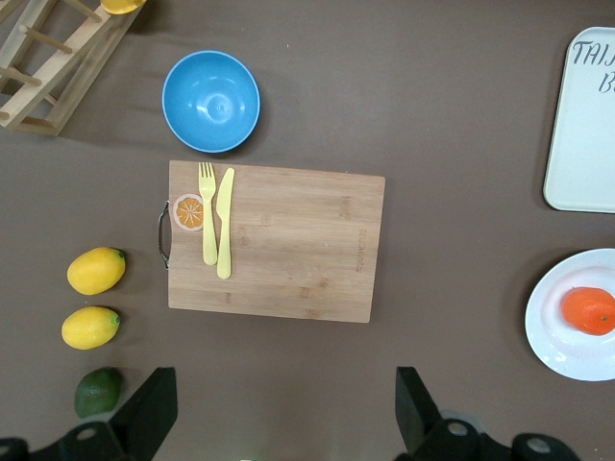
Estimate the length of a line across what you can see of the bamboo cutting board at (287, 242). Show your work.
Actual size: about 32.2 cm
Edges: (172, 233), (377, 250)
Apparent size = sqrt((377 - 172)^2 + (250 - 233)^2) = 206 px
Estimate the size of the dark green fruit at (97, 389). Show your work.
Actual size: about 6.8 cm
Edges: (93, 370), (103, 412)
Apparent size = sqrt((103 - 93)^2 + (412 - 370)^2) = 43 px
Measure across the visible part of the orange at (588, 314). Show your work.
Actual size: about 7.2 cm
Edges: (588, 287), (588, 333)
Apparent size = 333 - 287 = 46 px
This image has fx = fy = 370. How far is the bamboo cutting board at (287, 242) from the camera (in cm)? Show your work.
Depth = focal length * actual size / apparent size = 370 * 32.2 / 206 = 57.8 cm
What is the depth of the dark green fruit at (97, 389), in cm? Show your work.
Depth = focal length * actual size / apparent size = 370 * 6.8 / 43 = 58.5 cm
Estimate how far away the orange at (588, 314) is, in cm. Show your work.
Depth = focal length * actual size / apparent size = 370 * 7.2 / 46 = 57.9 cm
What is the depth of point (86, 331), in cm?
56.5
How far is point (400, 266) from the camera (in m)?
0.604
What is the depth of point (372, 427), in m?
0.654
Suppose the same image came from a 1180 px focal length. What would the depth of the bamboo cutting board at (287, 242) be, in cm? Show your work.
Depth = focal length * actual size / apparent size = 1180 * 32.2 / 206 = 184.4 cm
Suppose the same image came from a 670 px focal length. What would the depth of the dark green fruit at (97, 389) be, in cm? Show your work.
Depth = focal length * actual size / apparent size = 670 * 6.8 / 43 = 106.0 cm
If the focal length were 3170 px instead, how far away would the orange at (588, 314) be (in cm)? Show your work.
Depth = focal length * actual size / apparent size = 3170 * 7.2 / 46 = 496.2 cm
